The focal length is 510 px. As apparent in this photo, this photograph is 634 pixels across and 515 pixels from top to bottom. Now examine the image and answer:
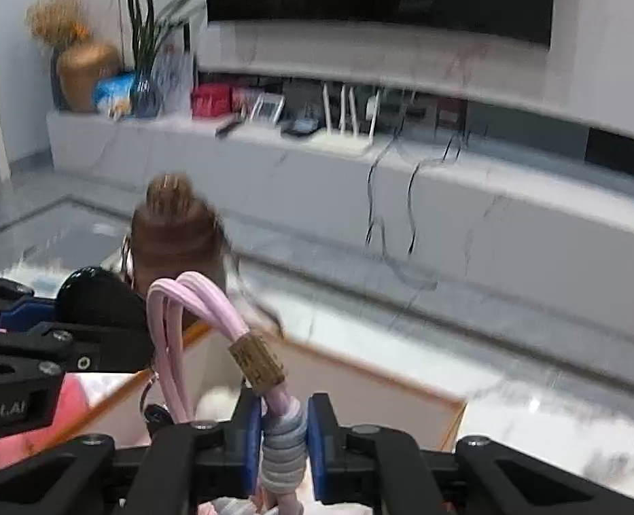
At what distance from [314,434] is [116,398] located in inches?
10.57

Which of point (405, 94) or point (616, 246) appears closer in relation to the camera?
point (616, 246)

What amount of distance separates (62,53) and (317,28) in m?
1.29

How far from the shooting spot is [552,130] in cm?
140.8

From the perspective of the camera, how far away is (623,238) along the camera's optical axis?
1.14 meters

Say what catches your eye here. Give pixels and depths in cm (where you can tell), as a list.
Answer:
- small tan tag [258,363]: 12.2 cm
- pink cord lanyard [218,308]
- long pale cabinet [533,227]: 127.0 cm

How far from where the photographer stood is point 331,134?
1650 mm

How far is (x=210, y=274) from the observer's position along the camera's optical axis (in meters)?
0.56

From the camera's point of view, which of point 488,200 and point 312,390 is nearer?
point 312,390

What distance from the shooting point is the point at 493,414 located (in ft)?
1.54

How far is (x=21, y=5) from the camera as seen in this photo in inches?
80.50

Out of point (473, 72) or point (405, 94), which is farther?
point (405, 94)

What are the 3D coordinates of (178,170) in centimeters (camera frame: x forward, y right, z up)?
(190.1, -53.0, 33.7)

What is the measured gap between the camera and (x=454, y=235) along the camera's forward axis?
1406 millimetres

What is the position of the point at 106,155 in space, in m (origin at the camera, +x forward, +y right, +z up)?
(2.113, -0.931, 0.466)

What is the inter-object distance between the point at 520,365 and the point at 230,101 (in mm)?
1451

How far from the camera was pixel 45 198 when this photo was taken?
2077 mm

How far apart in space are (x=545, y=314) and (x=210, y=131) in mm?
1258
